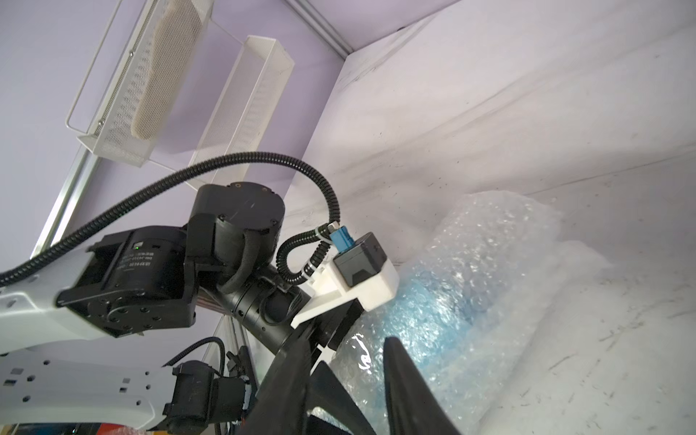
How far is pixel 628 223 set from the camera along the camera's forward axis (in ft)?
0.56

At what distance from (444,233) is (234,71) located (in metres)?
0.60

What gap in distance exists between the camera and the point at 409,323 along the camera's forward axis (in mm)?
173

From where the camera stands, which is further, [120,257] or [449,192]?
[449,192]

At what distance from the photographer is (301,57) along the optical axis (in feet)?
2.17

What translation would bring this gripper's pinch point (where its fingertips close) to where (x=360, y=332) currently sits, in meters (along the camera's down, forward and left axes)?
(0.044, 0.111, -0.014)

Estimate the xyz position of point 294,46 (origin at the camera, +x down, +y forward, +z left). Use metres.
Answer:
(-0.412, 0.647, 0.129)

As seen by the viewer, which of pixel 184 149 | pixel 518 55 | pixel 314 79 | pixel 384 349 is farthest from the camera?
pixel 314 79

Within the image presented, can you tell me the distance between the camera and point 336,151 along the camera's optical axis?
1.776 feet

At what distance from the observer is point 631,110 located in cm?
19.0

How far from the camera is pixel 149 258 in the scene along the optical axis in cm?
20.6

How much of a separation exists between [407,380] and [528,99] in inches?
11.75

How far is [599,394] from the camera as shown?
0.15m

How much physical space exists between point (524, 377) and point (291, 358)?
0.652 feet

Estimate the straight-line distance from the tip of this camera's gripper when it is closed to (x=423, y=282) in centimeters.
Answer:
9.8

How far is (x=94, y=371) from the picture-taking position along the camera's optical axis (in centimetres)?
31.9

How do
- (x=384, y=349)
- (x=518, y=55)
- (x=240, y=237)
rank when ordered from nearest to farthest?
(x=384, y=349) → (x=240, y=237) → (x=518, y=55)

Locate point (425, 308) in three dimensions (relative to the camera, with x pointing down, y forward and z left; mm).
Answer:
(61, 168, -56)

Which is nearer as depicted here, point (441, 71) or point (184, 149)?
point (441, 71)

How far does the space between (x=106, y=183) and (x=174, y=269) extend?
1.583ft

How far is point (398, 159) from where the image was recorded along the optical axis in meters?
0.38

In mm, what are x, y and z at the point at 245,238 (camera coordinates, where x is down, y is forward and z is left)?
(18, 185, 74)

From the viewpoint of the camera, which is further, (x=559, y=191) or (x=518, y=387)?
(x=559, y=191)

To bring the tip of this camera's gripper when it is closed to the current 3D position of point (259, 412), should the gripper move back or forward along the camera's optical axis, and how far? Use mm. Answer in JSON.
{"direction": "back", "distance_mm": 33}

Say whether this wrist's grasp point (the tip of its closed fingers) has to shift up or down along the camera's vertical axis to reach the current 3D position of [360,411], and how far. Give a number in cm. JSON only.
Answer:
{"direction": "down", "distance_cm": 9.1}

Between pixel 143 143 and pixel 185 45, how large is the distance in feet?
0.60

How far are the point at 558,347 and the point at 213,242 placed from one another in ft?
0.88
